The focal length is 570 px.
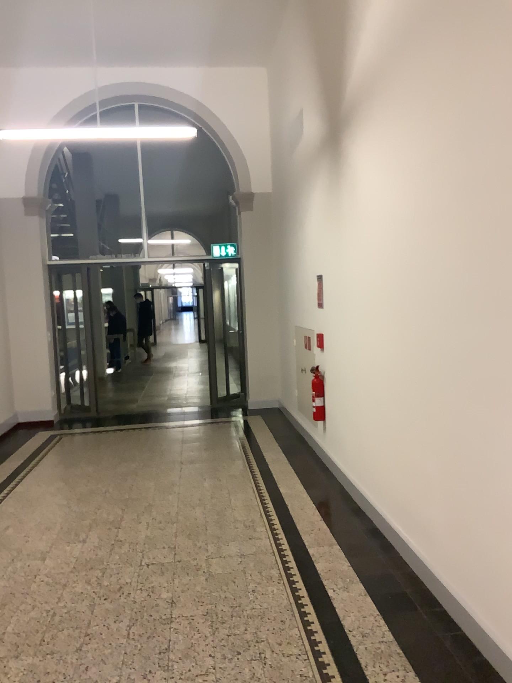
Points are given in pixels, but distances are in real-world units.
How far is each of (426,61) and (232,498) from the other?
3.21m

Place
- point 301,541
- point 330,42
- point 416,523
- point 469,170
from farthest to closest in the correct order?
point 330,42, point 301,541, point 416,523, point 469,170

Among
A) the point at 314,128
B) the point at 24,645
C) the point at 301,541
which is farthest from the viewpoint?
the point at 314,128

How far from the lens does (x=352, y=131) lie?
3953 mm

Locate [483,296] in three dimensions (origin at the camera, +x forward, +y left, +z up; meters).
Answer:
(2.30, -0.92, 0.15)

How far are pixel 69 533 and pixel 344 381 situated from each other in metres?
2.28

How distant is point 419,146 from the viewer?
112 inches

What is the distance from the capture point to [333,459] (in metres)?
4.96

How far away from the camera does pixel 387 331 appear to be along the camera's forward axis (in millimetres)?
3518

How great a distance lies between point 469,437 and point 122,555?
2.21 meters

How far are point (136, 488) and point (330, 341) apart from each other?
79.4 inches

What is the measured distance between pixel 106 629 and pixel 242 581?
749 mm

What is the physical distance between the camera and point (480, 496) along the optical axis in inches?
95.0

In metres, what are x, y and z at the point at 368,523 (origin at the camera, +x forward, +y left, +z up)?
(3.84, -0.76, -1.27)

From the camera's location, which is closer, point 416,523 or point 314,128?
point 416,523

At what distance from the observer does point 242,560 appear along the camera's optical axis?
132 inches

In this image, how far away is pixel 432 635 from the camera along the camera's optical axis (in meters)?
2.55

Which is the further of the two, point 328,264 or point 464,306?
point 328,264

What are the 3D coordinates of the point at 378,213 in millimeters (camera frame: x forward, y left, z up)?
(3506, -760, 740)

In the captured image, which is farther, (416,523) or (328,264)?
(328,264)

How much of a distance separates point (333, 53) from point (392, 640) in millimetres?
3912

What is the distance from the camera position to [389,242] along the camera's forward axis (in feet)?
11.1

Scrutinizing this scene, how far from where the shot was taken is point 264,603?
2.89 metres
